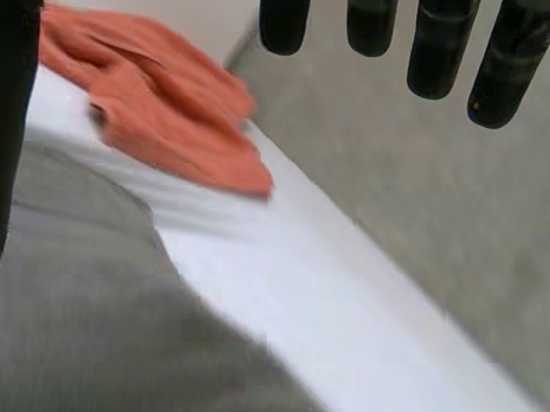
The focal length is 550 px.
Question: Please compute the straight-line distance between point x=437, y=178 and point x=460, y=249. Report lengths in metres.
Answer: Best guess: 0.10 m.

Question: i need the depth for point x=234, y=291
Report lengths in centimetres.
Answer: The depth is 38 cm.

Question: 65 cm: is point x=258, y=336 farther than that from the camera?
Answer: No.

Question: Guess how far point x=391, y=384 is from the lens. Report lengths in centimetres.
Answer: It's roughly 41 cm from the lens.

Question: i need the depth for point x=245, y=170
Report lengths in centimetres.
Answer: Somewhere near 58 cm.

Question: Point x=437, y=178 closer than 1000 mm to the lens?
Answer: Yes.

